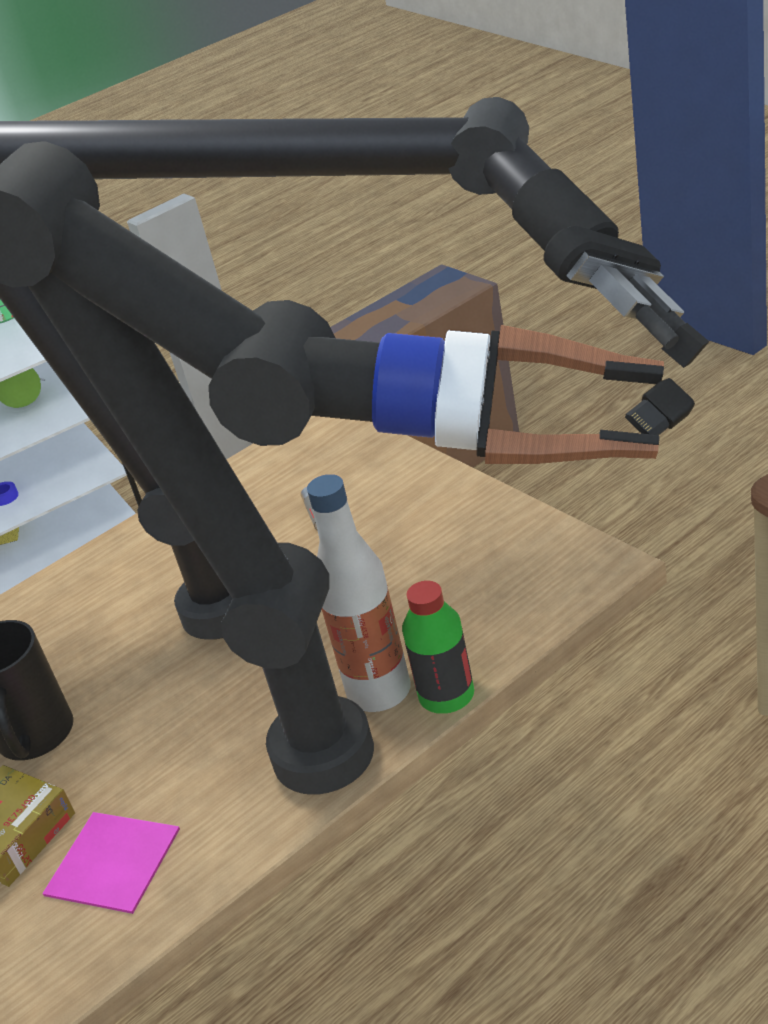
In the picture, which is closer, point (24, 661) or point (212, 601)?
point (24, 661)

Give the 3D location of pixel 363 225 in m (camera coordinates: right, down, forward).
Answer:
(-0.064, -0.900, 4.036)

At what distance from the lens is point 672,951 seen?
1.830 metres

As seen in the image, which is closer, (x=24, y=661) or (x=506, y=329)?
(x=506, y=329)

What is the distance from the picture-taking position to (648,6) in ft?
8.977

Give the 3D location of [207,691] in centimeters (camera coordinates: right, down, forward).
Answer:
(-16.7, 16.9, 121.3)

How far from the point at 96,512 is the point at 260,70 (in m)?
3.573

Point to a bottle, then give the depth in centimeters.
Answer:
(436, 650), 108.8 centimeters

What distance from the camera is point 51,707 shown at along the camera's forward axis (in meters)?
1.175

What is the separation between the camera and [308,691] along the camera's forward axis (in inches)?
40.84

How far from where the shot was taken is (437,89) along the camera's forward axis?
16.135 feet

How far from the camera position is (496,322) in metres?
2.745

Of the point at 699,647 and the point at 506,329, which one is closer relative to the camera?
the point at 506,329

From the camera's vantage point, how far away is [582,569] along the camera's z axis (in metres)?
1.253

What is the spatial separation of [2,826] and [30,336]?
41.7 centimetres

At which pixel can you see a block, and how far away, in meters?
(686, 345), 0.975 meters

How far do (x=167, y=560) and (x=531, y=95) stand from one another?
372.1cm

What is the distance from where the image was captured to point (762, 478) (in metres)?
1.907

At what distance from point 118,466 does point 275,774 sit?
1.358 metres
